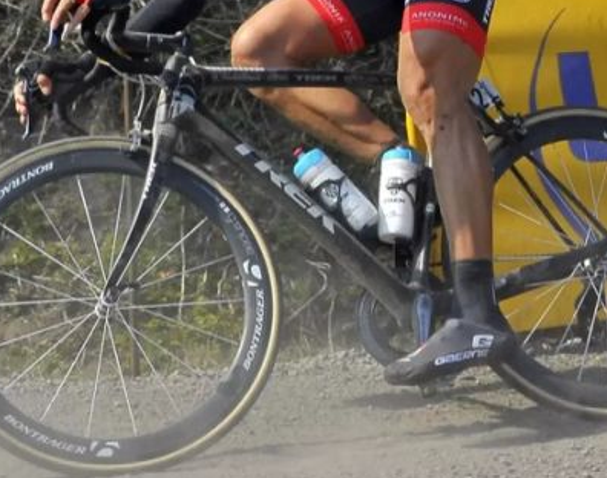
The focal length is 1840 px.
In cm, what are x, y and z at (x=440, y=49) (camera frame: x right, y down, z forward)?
(41, -57, 554)

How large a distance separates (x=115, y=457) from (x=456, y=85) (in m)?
1.51

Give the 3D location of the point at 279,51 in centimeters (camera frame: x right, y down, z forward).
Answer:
(-7, -58, 574)

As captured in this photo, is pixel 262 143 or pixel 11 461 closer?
pixel 11 461

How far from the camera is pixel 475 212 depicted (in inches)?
222

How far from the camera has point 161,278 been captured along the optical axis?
18.2ft

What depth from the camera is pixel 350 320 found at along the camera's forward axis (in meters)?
7.27

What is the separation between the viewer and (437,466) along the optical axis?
17.9 ft

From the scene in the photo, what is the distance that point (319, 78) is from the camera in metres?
5.68

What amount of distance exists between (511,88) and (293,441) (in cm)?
186

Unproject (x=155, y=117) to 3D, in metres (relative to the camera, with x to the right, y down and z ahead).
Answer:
(-0.44, -0.36, 5.46)

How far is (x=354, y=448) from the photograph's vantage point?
572cm

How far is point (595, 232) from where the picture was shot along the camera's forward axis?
6.10 metres

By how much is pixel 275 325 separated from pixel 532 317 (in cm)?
140

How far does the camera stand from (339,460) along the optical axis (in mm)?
5553

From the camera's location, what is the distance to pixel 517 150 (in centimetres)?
591

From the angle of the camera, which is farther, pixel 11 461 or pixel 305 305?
pixel 305 305

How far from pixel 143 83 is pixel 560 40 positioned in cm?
198

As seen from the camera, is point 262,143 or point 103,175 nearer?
point 103,175

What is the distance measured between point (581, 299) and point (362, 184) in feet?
5.22

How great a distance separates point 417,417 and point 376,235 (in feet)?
2.31
